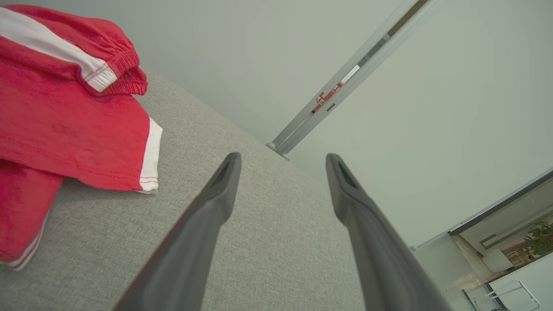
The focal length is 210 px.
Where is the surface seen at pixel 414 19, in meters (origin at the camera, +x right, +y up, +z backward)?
(0.396, 0.368, -0.588)

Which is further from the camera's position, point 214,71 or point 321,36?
point 214,71

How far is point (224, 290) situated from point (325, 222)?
9.63 inches

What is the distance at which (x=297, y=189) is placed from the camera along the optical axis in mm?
412

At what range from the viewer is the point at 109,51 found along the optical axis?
0.634 ft

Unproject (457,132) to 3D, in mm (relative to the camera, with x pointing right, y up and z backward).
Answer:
(667, 58, -759)

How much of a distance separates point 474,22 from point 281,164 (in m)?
0.703

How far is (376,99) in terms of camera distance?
705 millimetres

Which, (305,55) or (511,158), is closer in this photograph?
(305,55)

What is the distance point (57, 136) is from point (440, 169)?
109.3cm

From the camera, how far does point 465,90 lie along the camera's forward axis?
683 mm

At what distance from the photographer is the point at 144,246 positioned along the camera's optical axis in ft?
0.590

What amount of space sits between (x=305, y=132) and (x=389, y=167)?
38.1 cm

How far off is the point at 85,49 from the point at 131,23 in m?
0.570

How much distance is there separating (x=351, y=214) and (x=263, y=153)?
36.0 centimetres

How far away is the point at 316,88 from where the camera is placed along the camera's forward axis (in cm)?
70.0

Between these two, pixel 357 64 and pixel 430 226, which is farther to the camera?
pixel 430 226

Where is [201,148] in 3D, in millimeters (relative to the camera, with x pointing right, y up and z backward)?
(-109, -1, -310)

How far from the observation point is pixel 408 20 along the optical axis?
23.36 inches

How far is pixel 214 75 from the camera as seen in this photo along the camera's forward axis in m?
0.683

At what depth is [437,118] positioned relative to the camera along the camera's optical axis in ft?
2.410

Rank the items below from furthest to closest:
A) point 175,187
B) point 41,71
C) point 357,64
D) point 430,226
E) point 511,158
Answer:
point 430,226, point 511,158, point 357,64, point 175,187, point 41,71

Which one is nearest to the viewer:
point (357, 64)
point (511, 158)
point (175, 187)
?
point (175, 187)
